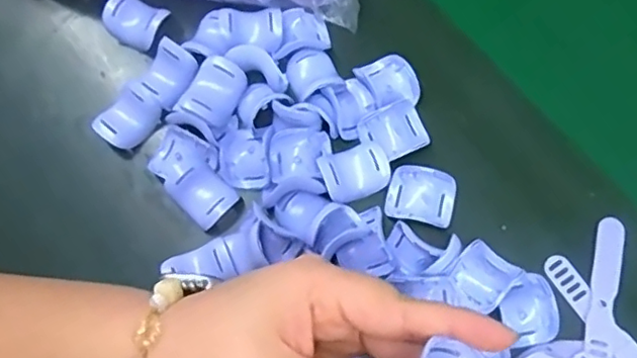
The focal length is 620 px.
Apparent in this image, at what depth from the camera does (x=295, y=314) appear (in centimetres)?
24.1

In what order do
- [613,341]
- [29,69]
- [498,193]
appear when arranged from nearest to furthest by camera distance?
[613,341] < [498,193] < [29,69]

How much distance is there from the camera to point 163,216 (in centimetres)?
36.9

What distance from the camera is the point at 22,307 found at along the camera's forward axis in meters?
0.292

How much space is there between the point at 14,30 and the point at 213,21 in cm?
14.7

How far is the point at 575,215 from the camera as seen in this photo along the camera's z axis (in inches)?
13.78

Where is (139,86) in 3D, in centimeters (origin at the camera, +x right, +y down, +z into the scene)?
(-11.0, -5.7, 37.8)

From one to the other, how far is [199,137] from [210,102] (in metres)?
0.022

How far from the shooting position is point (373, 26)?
1.264ft

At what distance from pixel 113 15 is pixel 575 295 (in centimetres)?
32.3

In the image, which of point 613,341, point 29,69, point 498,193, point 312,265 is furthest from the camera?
point 29,69

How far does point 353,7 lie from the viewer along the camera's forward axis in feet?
1.282

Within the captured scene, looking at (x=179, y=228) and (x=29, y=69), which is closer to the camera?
(x=179, y=228)

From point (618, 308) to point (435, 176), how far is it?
123 millimetres

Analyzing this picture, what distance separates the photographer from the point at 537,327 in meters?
0.331

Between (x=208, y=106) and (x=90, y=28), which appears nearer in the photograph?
(x=208, y=106)

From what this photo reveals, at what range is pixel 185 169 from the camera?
0.359 metres

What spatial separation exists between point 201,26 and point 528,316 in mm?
259

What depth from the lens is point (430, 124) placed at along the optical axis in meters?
0.372

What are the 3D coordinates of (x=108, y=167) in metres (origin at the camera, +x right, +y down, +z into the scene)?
(-0.128, -0.007, 0.377)

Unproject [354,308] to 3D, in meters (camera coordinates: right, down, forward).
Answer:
(0.014, 0.050, 0.239)

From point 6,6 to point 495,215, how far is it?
0.359m

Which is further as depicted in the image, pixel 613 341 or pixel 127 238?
pixel 127 238
